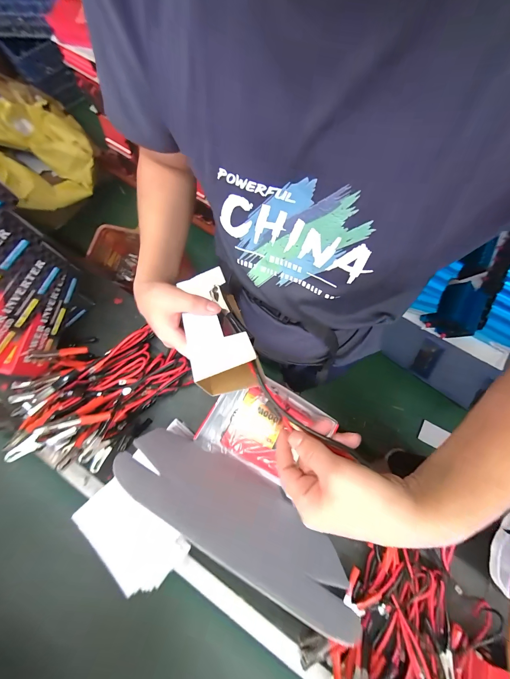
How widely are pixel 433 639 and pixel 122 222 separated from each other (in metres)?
2.080

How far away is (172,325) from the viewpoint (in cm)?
33.7

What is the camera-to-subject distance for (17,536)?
4.207ft

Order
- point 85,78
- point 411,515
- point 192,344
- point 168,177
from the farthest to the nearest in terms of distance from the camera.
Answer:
point 85,78, point 168,177, point 192,344, point 411,515

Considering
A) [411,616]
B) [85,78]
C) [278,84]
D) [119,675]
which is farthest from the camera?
[119,675]

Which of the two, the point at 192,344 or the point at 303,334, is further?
the point at 303,334

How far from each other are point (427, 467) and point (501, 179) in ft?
0.790

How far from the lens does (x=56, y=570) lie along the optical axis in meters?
1.364

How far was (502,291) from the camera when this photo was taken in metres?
1.231

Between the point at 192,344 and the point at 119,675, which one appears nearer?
the point at 192,344

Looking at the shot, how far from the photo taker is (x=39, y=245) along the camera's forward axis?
0.484m

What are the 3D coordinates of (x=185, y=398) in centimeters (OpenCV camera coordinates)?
(-18.0, 15.2, 66.6)

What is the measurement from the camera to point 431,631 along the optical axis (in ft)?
1.698

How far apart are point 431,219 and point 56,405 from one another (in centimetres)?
72.5

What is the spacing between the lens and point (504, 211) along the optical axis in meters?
0.176

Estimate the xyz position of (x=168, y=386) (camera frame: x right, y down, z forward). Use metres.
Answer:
(-0.211, 0.114, 0.624)

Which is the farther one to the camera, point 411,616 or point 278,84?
point 411,616

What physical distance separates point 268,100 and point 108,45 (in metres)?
0.212

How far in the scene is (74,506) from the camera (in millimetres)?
1548

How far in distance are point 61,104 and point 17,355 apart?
1.871 m

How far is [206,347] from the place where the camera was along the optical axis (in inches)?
11.85

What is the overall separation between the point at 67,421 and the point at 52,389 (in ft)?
0.225

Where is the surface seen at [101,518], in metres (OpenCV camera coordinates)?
(-0.302, 0.351, 0.504)
